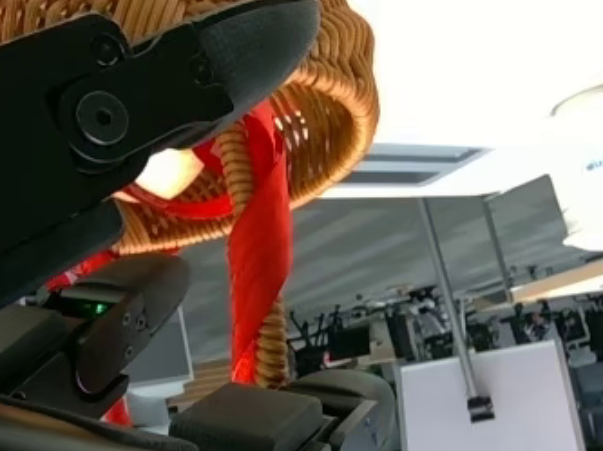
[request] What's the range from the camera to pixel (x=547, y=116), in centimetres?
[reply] The depth of pixel (x=547, y=116) is 56.3 cm.
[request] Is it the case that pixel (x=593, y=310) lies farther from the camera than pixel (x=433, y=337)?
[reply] Yes
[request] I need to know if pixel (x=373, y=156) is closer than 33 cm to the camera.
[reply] No
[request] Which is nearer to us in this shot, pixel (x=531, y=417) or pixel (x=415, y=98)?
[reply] Measured from the camera, the closer of pixel (x=531, y=417) and pixel (x=415, y=98) is pixel (x=415, y=98).
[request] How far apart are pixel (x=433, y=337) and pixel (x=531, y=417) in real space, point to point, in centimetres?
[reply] The direct distance between pixel (x=433, y=337) and pixel (x=531, y=417) works out to 279.1 cm.
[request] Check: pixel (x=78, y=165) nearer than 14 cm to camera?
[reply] Yes
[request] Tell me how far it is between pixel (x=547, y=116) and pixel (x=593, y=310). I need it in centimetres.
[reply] The direct distance between pixel (x=547, y=116) and pixel (x=593, y=310) works out to 540.3 cm.
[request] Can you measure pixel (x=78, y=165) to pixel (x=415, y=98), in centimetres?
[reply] The Euclidean distance from pixel (x=78, y=165) to pixel (x=415, y=98) measures 39.9 cm.
